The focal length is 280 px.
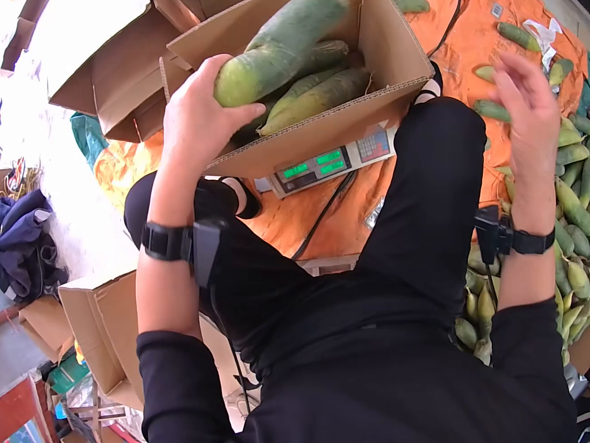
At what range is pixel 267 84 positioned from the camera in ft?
0.864

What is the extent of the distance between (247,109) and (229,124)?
0.032 m

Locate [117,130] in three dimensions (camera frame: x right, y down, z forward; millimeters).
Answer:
(-475, -241, 599)

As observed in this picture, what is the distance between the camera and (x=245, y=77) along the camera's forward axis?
9.76 inches

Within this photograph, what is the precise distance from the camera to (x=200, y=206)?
0.397 m

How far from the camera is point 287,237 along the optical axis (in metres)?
0.733

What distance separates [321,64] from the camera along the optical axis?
46.9 cm

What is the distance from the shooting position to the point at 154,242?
246mm

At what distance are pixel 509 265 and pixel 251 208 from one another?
60.0 cm

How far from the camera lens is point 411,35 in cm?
26.8

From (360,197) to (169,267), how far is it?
55.1 cm

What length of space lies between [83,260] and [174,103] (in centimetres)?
113.0

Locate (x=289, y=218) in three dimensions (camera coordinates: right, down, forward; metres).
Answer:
(-0.015, -0.007, 0.721)

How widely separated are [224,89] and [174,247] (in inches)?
6.49

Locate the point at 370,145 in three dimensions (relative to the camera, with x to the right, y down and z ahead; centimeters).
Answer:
(17.9, -18.0, 62.3)

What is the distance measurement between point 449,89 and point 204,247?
2.496 ft

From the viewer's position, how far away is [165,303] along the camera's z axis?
0.863 ft

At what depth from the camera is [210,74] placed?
239mm
